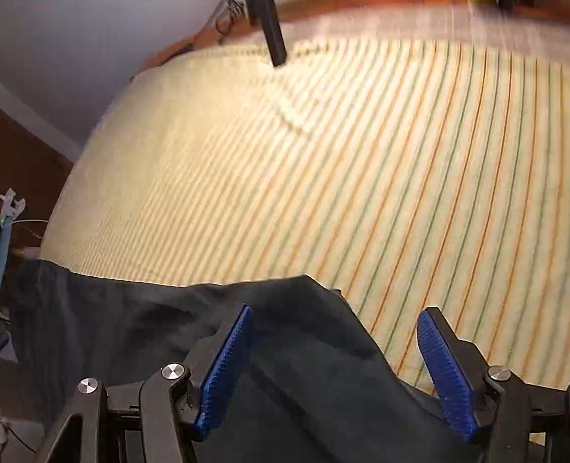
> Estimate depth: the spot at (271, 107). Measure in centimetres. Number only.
24.7
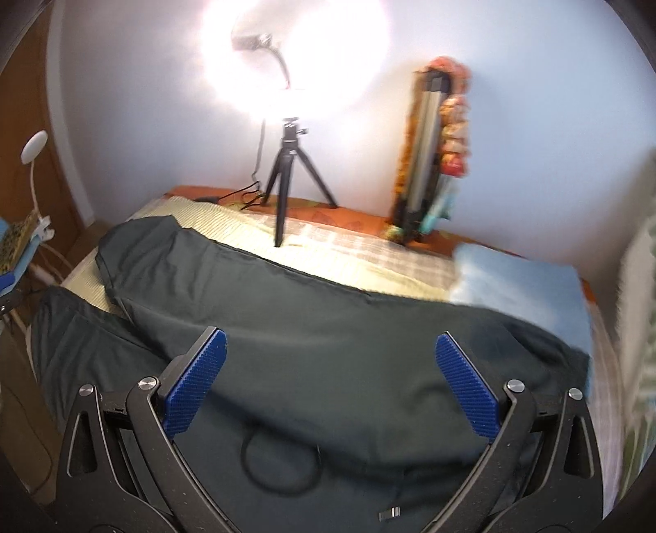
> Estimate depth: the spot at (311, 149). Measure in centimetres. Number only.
45.1
